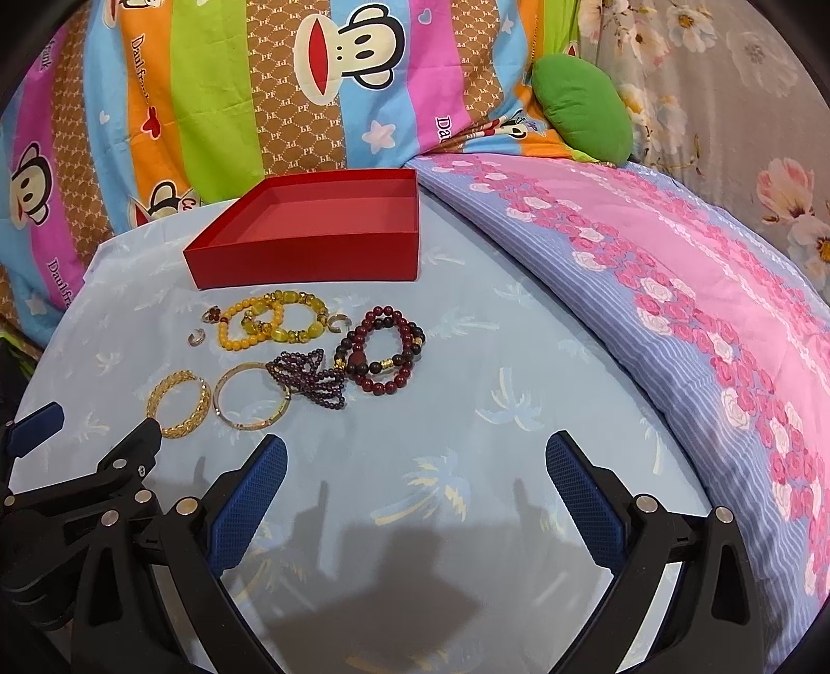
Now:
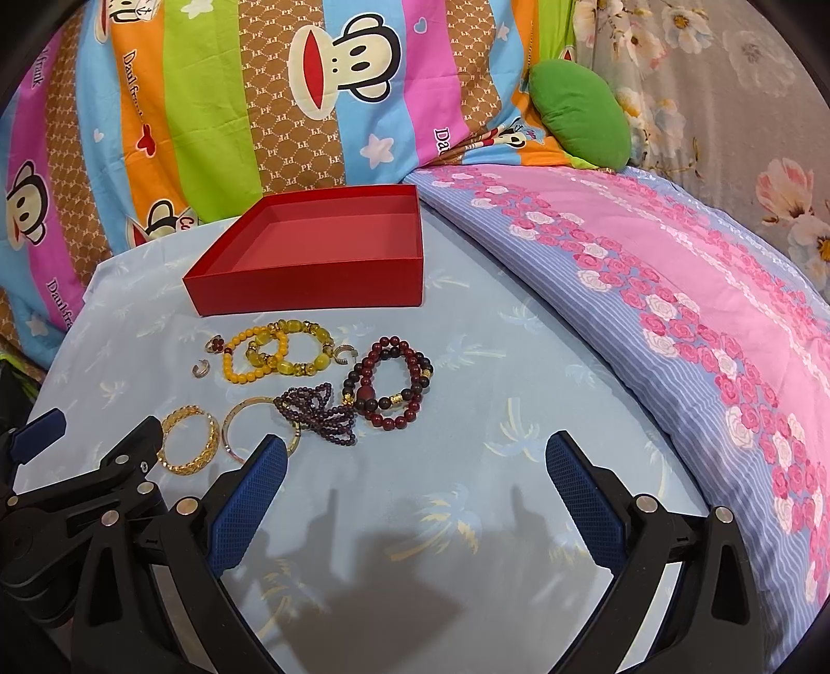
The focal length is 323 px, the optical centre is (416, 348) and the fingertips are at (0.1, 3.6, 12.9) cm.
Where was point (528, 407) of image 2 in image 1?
[520, 376]
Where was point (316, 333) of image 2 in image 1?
[311, 303]
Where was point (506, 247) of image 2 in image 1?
[503, 228]
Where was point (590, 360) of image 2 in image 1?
[583, 336]
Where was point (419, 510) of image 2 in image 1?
[406, 473]
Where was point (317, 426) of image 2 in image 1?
[307, 389]
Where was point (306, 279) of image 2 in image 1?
[304, 251]
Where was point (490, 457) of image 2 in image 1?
[481, 424]
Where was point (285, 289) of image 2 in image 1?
[283, 260]
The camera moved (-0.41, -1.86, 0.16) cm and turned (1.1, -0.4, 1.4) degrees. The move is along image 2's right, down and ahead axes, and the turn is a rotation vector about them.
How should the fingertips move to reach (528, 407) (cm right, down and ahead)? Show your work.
In image 1: (520, 376)
Lens distortion: too large to triangulate
Depth: about 21.4 cm
Right of the camera: about 7.9 cm
Down from the camera: about 4.1 cm
Offset = (right, down, depth) - fingertips = (7.9, 4.1, 21.4) - (0.1, 3.6, 12.9) = (7.8, 0.5, 8.5) cm
Is that point where the fingertips would close? no
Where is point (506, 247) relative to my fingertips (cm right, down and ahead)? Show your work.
In image 1: (503, 228)
Lens distortion: too large to triangulate
Depth: about 32.3 cm
Right of the camera: about 9.6 cm
Down from the camera: about -10.8 cm
Offset = (right, down, depth) - fingertips = (9.6, -10.8, 32.3) - (0.1, 3.6, 12.9) = (9.5, -14.4, 19.4) cm
Is that point where the fingertips would close? no
